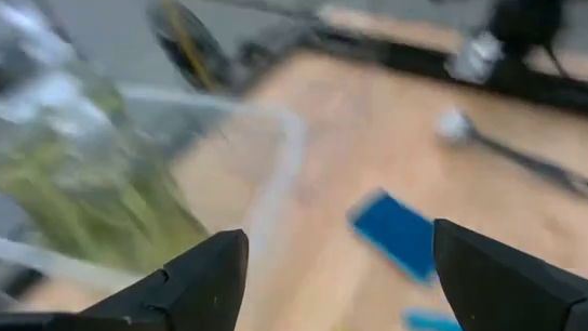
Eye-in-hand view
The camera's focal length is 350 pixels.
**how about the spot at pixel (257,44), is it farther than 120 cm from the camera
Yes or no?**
no

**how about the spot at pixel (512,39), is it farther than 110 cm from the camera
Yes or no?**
no

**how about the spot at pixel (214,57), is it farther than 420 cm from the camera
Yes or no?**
no

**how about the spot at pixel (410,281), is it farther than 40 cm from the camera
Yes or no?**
no

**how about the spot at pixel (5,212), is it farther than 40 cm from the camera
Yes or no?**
no

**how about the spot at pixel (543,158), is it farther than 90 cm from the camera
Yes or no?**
no

